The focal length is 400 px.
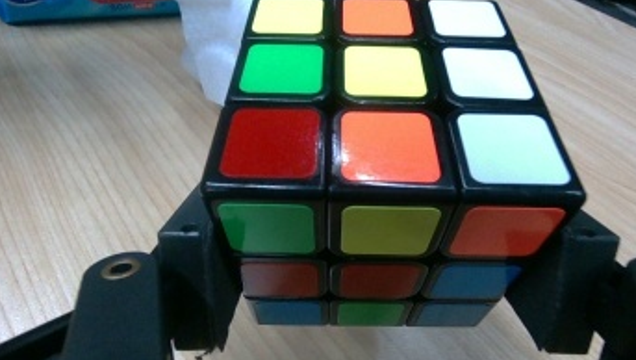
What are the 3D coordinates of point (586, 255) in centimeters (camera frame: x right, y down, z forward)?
(4.6, 1.3, 6.8)

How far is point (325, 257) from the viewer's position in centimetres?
7.7

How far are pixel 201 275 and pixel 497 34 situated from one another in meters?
0.077

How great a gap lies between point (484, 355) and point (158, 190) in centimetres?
15.6

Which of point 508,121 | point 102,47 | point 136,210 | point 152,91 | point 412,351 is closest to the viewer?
point 508,121

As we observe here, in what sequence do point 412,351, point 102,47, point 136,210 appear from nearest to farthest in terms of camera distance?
point 412,351
point 136,210
point 102,47

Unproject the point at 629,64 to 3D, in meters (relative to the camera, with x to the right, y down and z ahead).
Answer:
(0.235, -0.088, 0.296)

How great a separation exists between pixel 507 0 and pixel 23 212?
1.266ft

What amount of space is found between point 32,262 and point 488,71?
0.586 feet

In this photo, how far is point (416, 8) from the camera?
0.300ft

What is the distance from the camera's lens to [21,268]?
0.161 metres

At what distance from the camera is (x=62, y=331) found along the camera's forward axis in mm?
64

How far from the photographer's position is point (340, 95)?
7.5 centimetres

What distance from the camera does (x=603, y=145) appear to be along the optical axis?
23.3cm

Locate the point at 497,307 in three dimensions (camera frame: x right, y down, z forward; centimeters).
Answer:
(7.3, 5.2, 16.3)

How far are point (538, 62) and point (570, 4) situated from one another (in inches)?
4.83

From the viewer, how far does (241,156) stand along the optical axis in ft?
0.221

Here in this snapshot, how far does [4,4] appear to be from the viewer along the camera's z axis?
0.833 feet

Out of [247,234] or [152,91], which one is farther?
[152,91]

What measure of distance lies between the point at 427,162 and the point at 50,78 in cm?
25.2

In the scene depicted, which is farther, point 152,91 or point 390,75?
point 152,91

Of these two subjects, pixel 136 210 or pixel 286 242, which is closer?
pixel 286 242

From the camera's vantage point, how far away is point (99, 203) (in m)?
0.184
